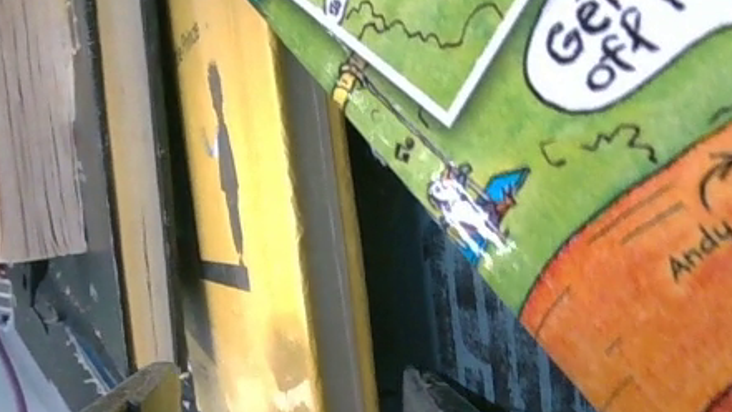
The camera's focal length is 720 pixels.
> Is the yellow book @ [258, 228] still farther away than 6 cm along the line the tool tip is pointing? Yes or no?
No.
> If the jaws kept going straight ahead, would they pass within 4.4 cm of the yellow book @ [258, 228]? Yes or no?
Yes.
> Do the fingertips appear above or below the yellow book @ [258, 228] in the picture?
Below.
